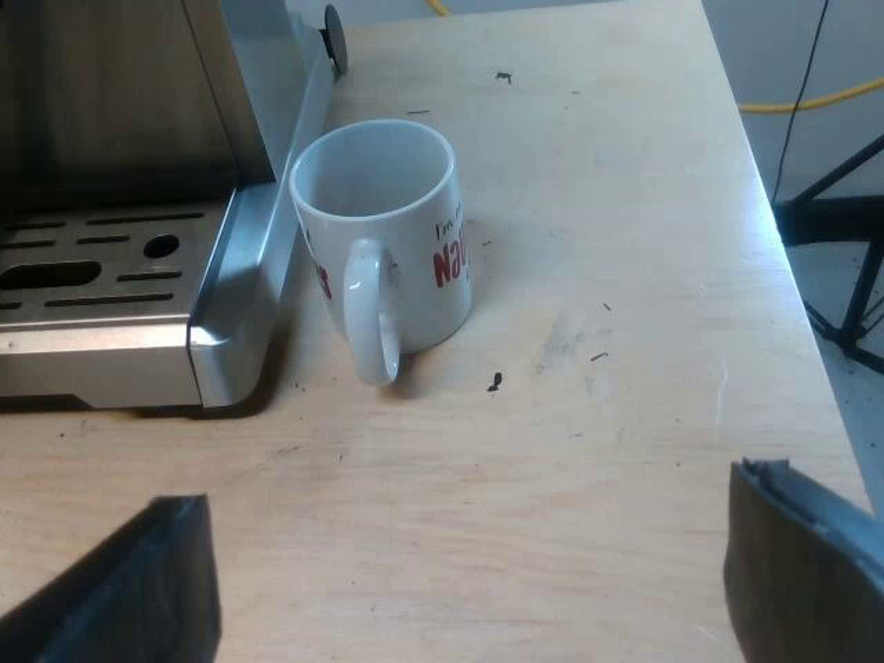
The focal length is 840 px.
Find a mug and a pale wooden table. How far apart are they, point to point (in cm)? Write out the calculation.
Mug: pixel (387, 249), depth ≈ 39.8 cm
Pale wooden table: pixel (594, 456), depth ≈ 40.0 cm
Gap in the image plane ≈ 13.9 cm
Depth gap = 40.0 - 39.8 = 0.2 cm
Distance = sqrt(gap in the image plane^2 + depth gap^2) = sqrt(13.9^2 + 0.2^2) = 13.9 cm
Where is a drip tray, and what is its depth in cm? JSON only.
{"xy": [104, 276], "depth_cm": 43.5}
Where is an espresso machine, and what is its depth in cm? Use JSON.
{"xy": [125, 125], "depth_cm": 46.1}
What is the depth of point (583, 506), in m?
0.38
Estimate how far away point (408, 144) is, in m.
0.44
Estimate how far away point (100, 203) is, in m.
0.48
